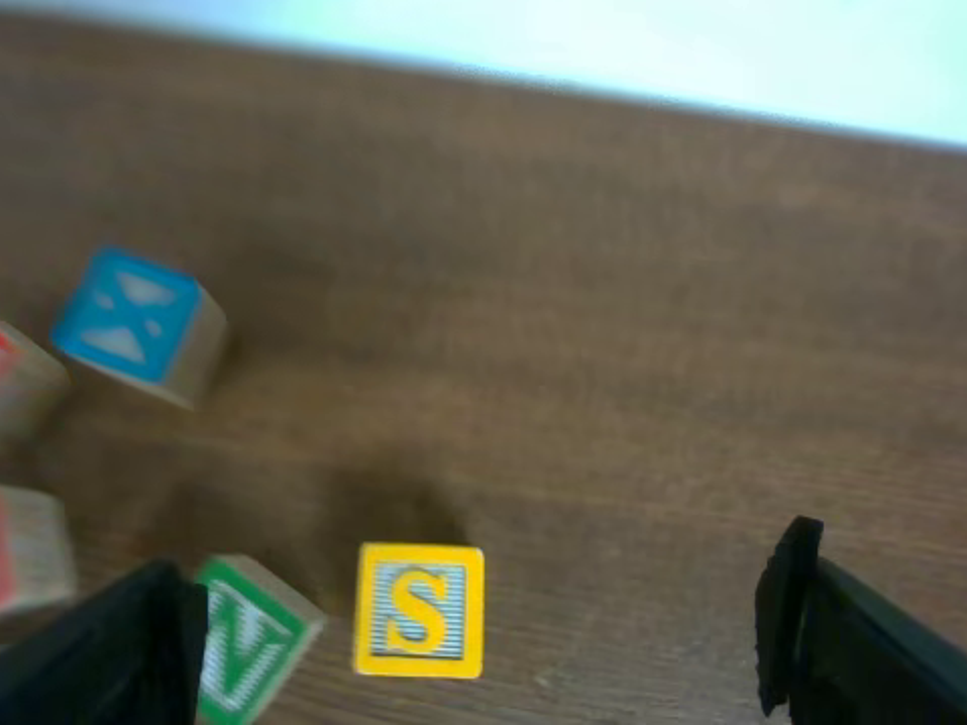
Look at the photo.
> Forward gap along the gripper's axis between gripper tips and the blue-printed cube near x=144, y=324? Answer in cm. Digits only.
9.6
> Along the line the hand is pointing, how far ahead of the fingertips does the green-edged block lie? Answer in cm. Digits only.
4.7
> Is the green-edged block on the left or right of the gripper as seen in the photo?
left
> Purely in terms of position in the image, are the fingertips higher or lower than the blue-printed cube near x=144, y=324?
lower
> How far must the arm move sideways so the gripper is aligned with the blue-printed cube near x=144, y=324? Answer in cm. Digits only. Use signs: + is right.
-8.4
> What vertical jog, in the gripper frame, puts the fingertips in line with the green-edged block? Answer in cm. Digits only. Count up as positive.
-5.4
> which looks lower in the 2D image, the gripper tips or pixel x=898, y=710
pixel x=898, y=710
